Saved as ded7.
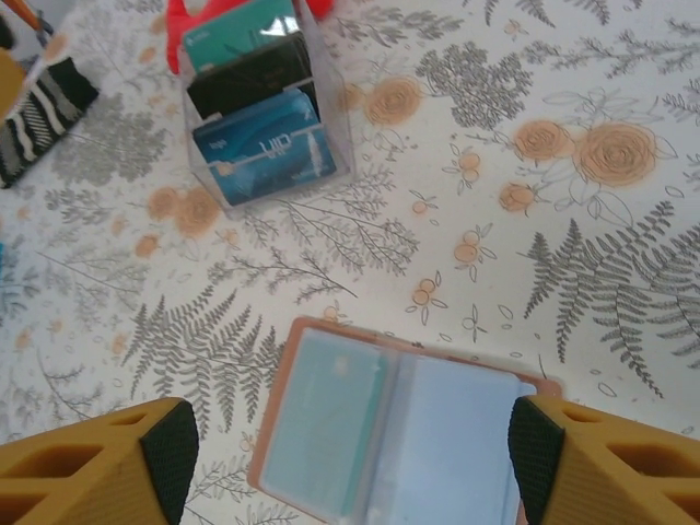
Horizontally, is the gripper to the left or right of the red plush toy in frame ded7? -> right
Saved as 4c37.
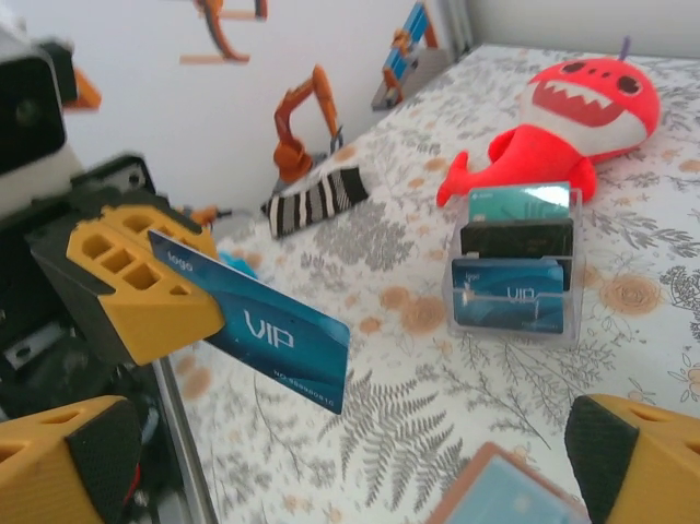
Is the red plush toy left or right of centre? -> right
